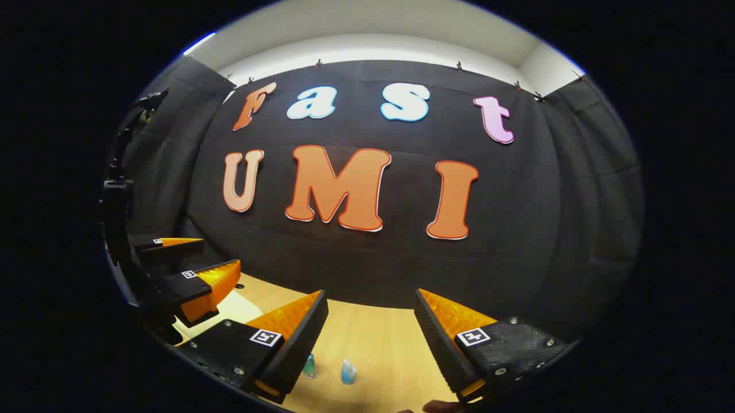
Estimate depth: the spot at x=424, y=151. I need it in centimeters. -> 58.5 centimeters
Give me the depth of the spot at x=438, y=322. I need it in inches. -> 3.5 inches
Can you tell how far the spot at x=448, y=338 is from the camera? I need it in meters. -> 0.068 meters
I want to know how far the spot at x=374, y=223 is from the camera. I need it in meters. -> 0.611 meters
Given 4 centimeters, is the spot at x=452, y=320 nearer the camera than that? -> no
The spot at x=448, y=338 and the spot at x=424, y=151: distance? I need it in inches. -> 24.4 inches
